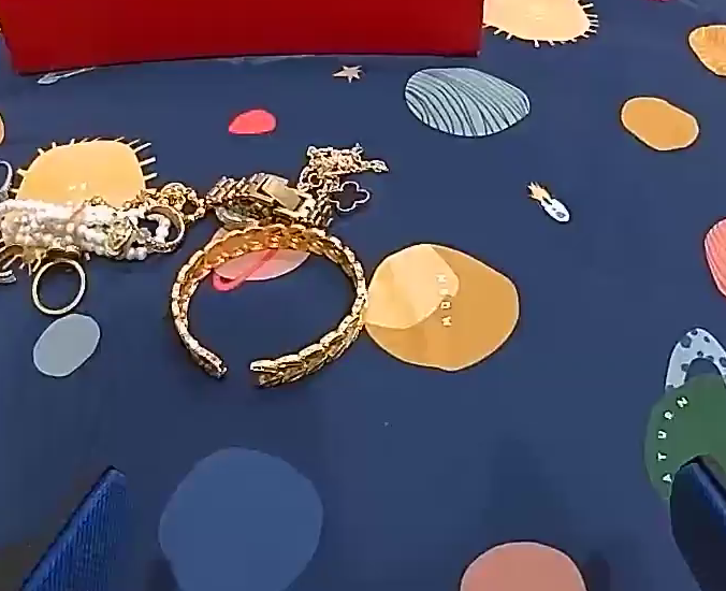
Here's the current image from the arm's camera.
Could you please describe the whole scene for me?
Several pieces of jewelry, mostly gold-colored with some white beads, lie on a dark blue surface printed with colorful space-themed shapes such as planets and a rocket. Part of a red box-like object is visible at the top left. The blue tips of a gripper show at the two lower corners.

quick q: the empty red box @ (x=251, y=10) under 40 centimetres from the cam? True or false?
true

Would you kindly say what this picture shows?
The picture shows a collection of jewelry on a dark blue, space-patterned surface, with a red box-like object behind it and blue gripper tips in the lower corners.

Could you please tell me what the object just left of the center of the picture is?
It is a gold-colored bracelet with an open gap at the front.

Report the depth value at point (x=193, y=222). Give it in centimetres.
22.6 centimetres

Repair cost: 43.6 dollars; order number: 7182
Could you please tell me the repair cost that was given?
The repair cost is 43.6 dollars.

